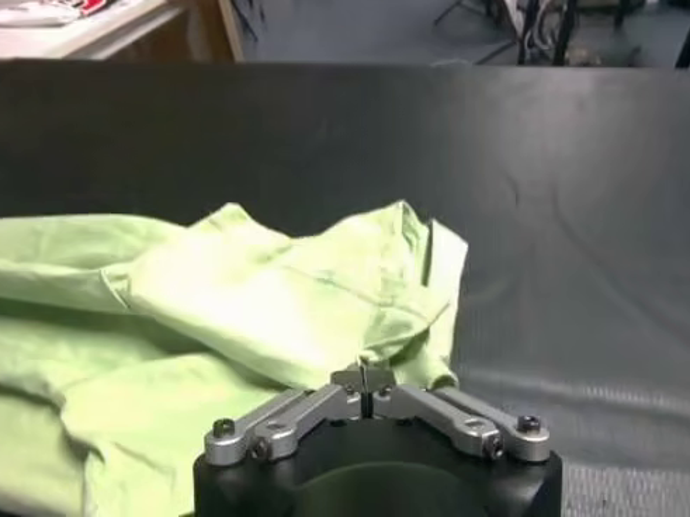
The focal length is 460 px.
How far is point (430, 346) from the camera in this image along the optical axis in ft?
0.857

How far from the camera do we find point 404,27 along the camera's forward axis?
10.188 ft

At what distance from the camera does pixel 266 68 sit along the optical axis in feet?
1.965

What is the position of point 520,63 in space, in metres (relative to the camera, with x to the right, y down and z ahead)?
(0.796, -0.881, 2.110)

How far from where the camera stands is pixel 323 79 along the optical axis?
0.558 metres

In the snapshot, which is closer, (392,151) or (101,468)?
(101,468)

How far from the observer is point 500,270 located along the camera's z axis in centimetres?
31.1

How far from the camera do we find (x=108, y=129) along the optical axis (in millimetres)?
513

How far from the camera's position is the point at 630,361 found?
253 millimetres

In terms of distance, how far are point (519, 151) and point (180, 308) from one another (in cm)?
31.7

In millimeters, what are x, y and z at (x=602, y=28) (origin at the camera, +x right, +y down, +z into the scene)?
(1525, -1361, 2761)

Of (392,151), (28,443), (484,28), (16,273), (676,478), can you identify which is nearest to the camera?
(676,478)

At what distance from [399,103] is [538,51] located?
202.9cm

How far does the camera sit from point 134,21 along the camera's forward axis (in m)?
0.947

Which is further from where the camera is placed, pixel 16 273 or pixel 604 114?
pixel 604 114

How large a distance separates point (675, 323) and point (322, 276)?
0.681 ft

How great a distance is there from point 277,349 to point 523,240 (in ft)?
0.629

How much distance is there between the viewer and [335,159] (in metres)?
0.428

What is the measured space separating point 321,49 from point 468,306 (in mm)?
2979

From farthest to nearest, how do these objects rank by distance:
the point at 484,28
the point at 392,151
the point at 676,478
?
the point at 484,28 > the point at 392,151 > the point at 676,478

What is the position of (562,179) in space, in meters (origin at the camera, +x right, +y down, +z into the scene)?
(0.177, -0.064, 0.378)

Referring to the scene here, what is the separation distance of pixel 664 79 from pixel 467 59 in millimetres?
2336

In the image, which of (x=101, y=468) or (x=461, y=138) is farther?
(x=461, y=138)
